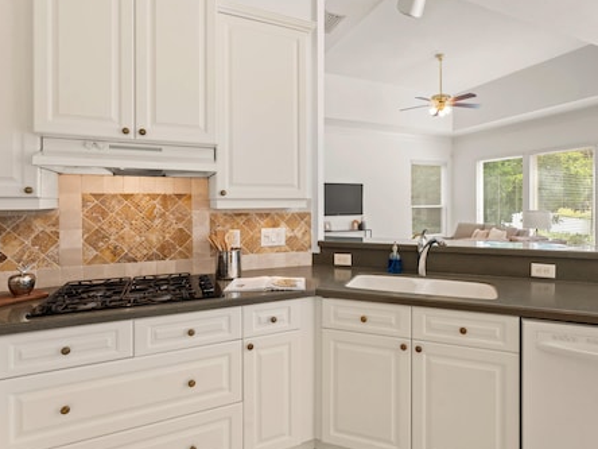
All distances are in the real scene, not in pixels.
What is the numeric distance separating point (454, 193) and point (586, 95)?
3429mm

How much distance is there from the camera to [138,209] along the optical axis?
2.24m

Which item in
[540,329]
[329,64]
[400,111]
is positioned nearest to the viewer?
[540,329]

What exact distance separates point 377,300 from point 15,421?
1.51m

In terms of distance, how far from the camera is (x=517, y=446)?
1.58m

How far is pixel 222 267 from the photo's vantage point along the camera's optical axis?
222cm

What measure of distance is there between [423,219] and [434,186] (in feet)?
2.65

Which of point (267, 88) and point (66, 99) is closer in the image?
point (66, 99)

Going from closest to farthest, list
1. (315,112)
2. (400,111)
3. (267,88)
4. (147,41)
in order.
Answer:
(147,41) < (267,88) < (315,112) < (400,111)

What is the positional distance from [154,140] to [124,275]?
83 cm

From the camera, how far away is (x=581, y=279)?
1914mm

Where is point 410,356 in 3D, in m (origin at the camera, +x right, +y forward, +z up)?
(0.53, 1.76, -0.62)

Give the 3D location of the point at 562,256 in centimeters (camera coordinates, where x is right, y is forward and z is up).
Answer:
(147, 197, -18)

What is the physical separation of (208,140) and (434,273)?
153cm

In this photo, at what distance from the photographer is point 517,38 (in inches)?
176

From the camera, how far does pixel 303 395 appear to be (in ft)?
6.51

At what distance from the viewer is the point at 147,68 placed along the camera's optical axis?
1.83 meters

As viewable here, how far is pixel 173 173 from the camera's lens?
2090 millimetres

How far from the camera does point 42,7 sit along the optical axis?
1660 mm

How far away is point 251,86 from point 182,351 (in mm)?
1439

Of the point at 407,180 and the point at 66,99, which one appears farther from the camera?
the point at 407,180

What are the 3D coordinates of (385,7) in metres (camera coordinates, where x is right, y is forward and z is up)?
(0.93, 3.80, 2.32)

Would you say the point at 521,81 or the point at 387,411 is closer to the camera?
the point at 387,411
